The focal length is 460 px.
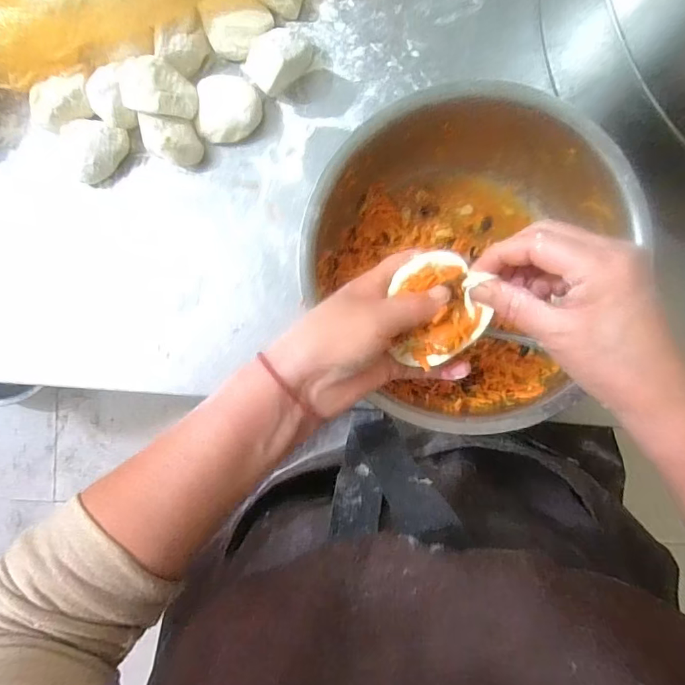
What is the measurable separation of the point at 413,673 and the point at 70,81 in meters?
0.491

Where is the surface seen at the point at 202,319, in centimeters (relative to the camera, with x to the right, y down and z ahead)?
(-13.0, -2.1, 43.0)

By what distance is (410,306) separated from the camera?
282 mm

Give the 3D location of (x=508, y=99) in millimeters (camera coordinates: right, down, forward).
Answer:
(117, -172, 327)

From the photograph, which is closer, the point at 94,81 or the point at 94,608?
the point at 94,608

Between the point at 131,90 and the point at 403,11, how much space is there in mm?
245

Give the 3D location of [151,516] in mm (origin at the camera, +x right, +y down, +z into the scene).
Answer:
(-105, 96, 256)

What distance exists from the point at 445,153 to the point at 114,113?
11.10 inches

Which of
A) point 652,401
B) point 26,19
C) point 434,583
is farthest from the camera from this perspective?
point 26,19

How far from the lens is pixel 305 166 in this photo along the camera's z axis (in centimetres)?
41.4

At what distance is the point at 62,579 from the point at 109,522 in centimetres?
3.4

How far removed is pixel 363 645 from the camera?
180mm

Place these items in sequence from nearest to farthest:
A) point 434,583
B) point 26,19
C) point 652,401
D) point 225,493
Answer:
point 434,583 < point 652,401 < point 225,493 < point 26,19

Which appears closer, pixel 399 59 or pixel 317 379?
pixel 317 379

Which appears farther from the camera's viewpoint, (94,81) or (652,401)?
(94,81)

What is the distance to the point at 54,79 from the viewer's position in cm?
39.9

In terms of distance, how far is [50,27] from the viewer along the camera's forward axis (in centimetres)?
36.4

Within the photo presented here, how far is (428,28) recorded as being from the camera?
1.354 feet

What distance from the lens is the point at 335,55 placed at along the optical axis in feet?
1.360

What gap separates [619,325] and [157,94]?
1.252 ft

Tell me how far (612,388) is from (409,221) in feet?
0.729

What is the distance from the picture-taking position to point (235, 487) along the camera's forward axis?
0.908ft

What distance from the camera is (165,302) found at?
42.7 centimetres
